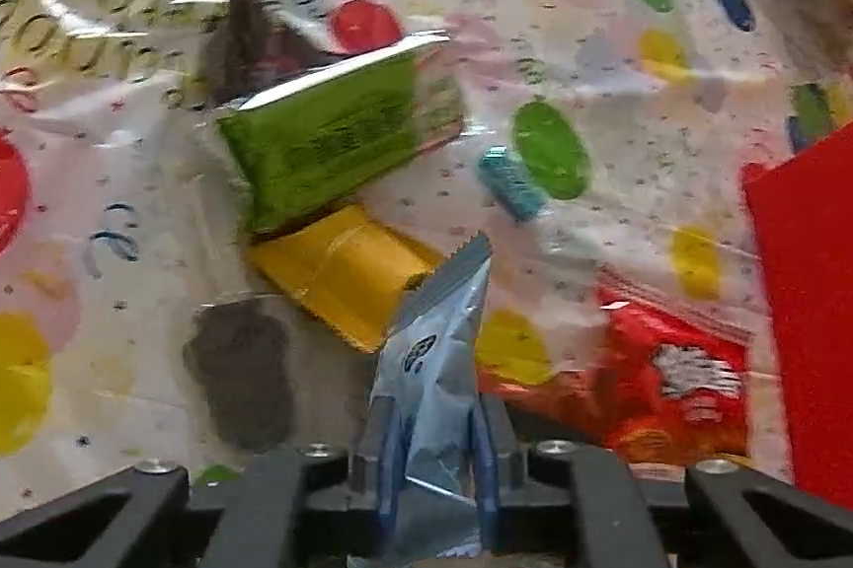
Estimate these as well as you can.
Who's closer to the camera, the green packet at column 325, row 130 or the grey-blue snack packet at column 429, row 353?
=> grey-blue snack packet
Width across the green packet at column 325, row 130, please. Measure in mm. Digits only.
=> 46
